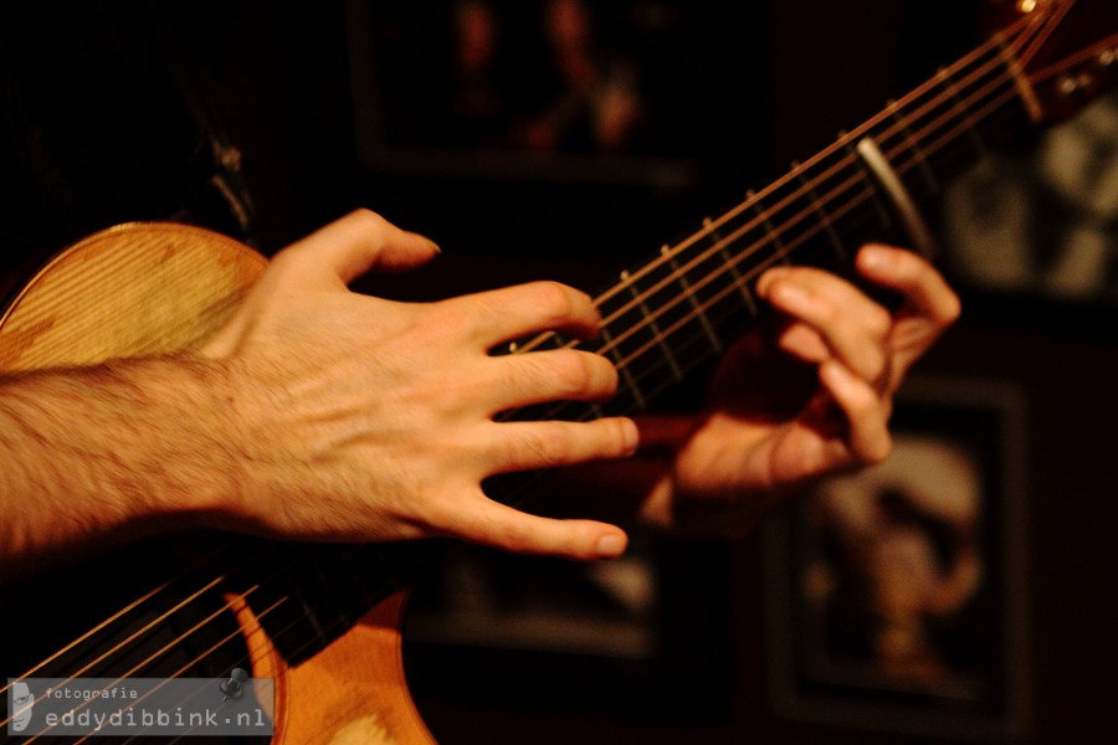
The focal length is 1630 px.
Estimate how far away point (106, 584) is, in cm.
69.0
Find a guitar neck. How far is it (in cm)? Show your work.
Position in the image: (799, 229)
Opposite edges: (508, 415), (1019, 76)
Span in the image = sqrt((1019 - 508)**2 + (415 - 76)**2) = 613 px
Real span ~ 30.0 cm
Distance from the camera = focal length * real span / span in the image = 1630 * 30.0 / 613 = 79.8 cm
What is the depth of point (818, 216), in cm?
79.9
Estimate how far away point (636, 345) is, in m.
0.769
